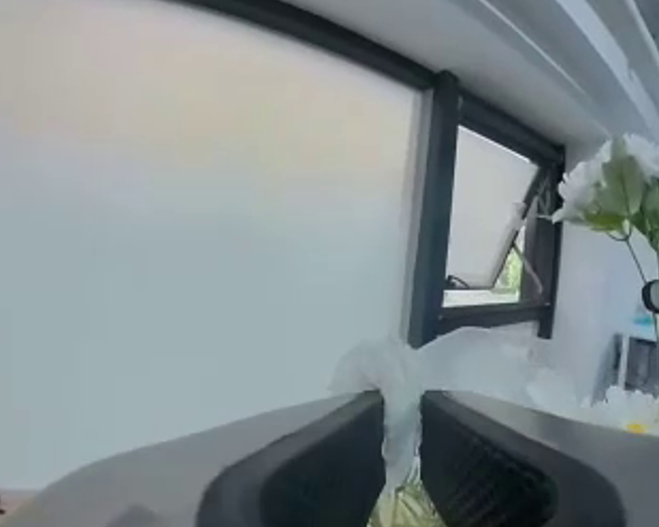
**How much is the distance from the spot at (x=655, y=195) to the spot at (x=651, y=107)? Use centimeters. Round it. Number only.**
163

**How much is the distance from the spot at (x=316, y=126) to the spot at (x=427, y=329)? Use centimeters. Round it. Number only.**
71

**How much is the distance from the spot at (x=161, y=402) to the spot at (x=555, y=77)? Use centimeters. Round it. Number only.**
154

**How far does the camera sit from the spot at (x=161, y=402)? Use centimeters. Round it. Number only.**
75

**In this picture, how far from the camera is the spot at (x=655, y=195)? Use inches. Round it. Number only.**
7

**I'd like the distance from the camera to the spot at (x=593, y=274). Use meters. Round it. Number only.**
1.21

